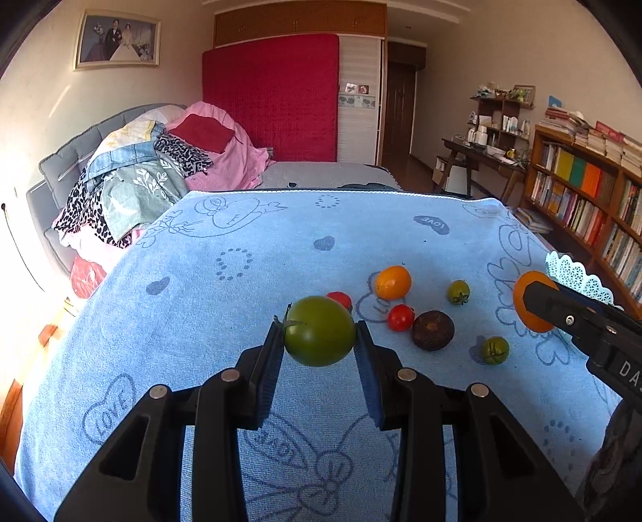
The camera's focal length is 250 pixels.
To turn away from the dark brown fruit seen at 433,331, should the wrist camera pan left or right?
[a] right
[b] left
[b] left
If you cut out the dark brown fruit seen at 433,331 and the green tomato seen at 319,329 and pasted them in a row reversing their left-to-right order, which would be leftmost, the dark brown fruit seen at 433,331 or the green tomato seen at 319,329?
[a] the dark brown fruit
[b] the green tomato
[a] the dark brown fruit
